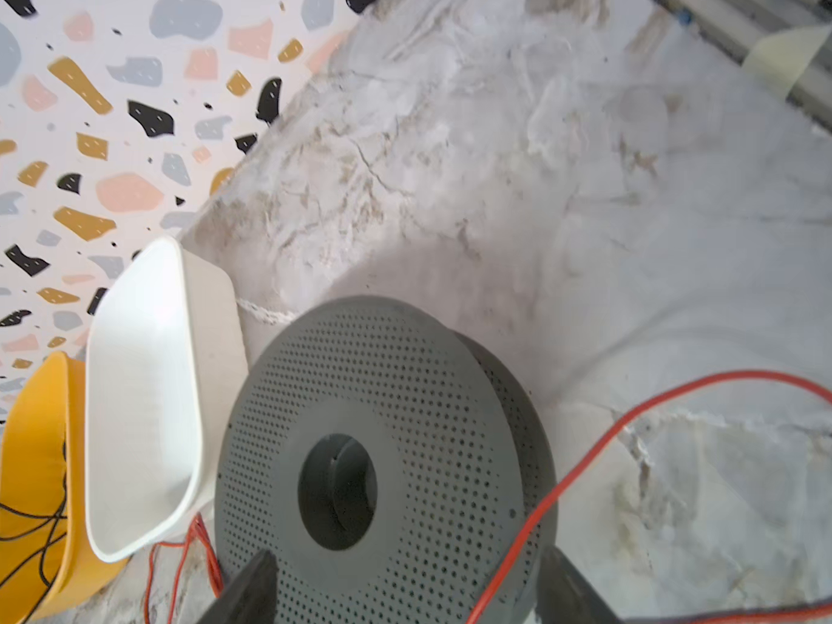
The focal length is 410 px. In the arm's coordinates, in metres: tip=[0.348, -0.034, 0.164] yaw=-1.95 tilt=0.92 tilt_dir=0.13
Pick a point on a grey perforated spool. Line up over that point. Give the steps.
Grey perforated spool: at (365, 374)
Where the gripper would land: (517, 528)
Error right in the picture ≈ -0.075 m
Error up in the picture ≈ 0.067 m
Picture right, in the arm's axes = (cos(yaw), sin(yaw)) = (cos(-1.95), sin(-1.95)) = (-0.370, -0.929)
Picture up, in the arm's axes = (-sin(yaw), cos(yaw)) = (0.929, -0.370)
Move = error right * picture right + error up * picture up = -0.075 * (-0.370, -0.929) + 0.067 * (0.929, -0.370) = (0.090, 0.045) m
New position = tip + move = (0.348, -0.034) + (0.090, 0.045) = (0.438, 0.011) m
Distance to move = sqrt(0.090^2 + 0.045^2) = 0.101 m
Already lined up (within 0.02 m)? 0.101 >= 0.02, so no
